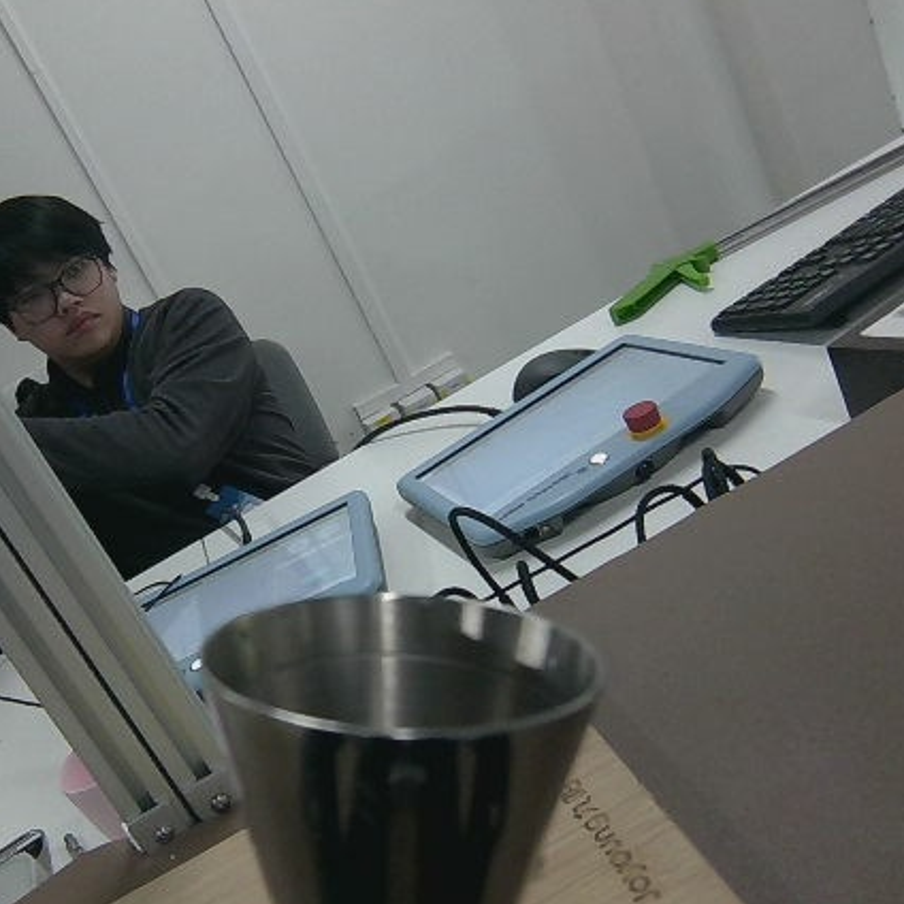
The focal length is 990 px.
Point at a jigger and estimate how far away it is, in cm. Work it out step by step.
Location: (401, 732)
Edges: (239, 786), (559, 786)
Apparent span = 559 - 239 = 320 px
Actual span: about 4.5 cm
Depth = focal length * actual span / apparent span = 990 * 4.5 / 320 = 13.9 cm
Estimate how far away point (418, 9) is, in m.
2.284
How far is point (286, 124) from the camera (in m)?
2.285
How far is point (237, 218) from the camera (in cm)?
232.3
